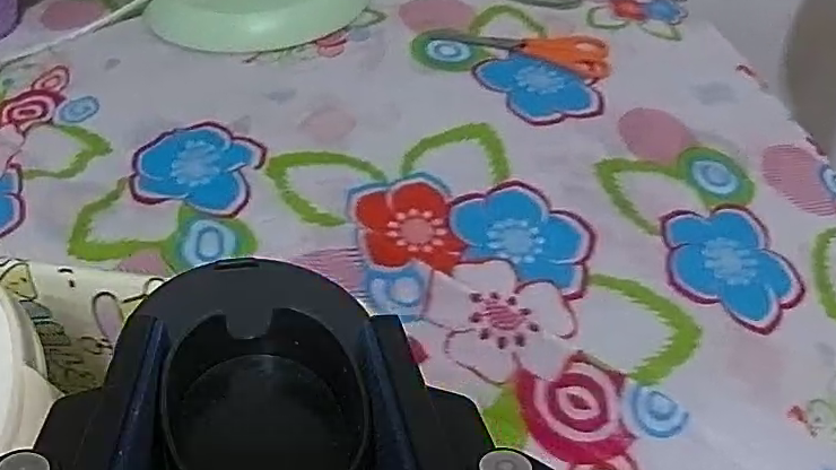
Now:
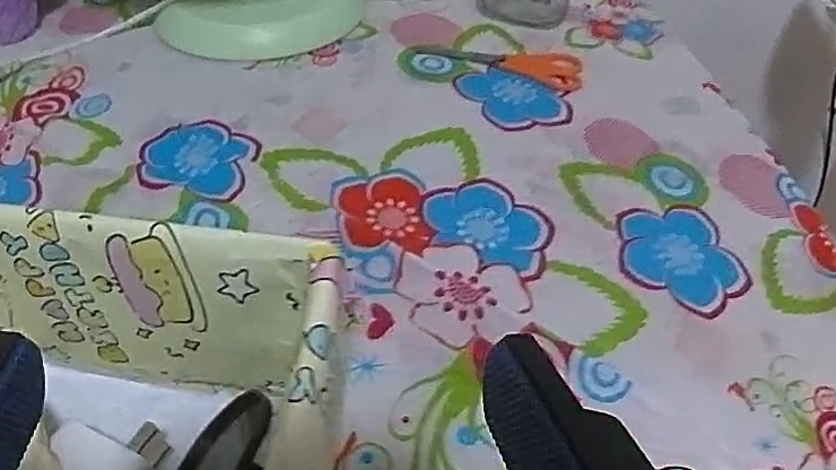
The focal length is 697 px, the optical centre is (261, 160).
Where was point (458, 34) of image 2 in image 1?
[473, 17]
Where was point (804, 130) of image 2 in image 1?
[827, 106]
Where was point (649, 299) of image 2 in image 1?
[701, 315]
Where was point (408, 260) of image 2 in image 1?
[438, 280]
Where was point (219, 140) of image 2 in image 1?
[219, 145]
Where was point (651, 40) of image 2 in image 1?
[677, 19]
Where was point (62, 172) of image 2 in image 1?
[47, 186]
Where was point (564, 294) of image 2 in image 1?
[610, 312]
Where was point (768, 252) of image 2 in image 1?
[819, 254]
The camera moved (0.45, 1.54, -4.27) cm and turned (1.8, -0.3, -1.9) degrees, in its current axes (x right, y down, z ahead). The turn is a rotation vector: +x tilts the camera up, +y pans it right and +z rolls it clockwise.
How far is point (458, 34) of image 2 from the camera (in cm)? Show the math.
Match in image 1: (473, 17)
Lens distortion: too large to triangulate
Depth by eye ≈ 52.5 cm
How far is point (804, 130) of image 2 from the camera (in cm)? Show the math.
Match in image 1: (827, 106)
Lens distortion: too large to triangulate
Depth by eye ≈ 75.0 cm
